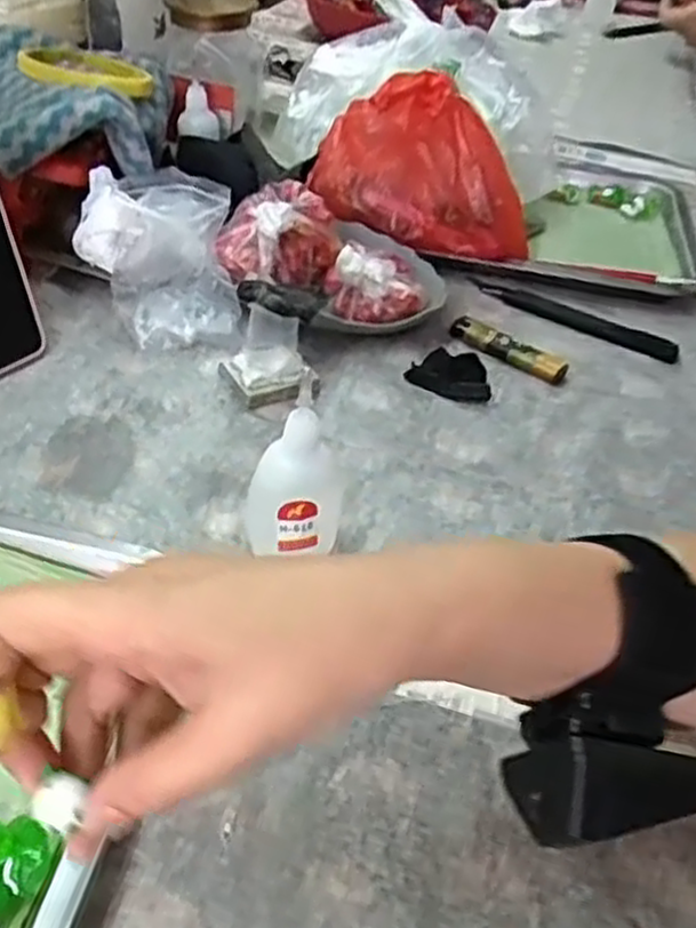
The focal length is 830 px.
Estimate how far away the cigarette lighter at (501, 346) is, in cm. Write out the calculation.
Edges: (451, 324), (565, 378)
Physical span ~ 8.4 cm
Apparent span = sqrt((565 - 451)**2 + (378 - 324)**2) = 126 px
Distance from the camera = focal length * physical span / apparent span = 830 * 8.4 / 126 = 55.3 cm
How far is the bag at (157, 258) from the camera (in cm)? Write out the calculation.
Edges: (166, 170), (166, 350)
Physical span ~ 11.8 cm
Apparent span = 350 - 170 = 180 px
Distance from the camera = focal length * physical span / apparent span = 830 * 11.8 / 180 = 54.4 cm
